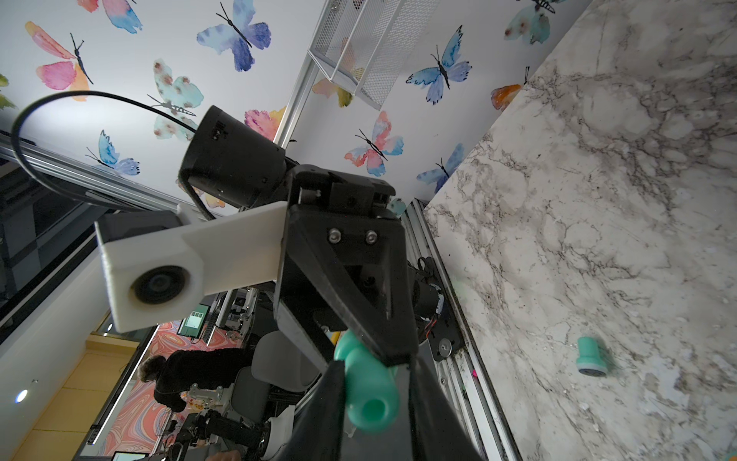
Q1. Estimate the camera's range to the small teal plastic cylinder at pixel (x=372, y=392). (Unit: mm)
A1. Its depth is about 81 millimetres.

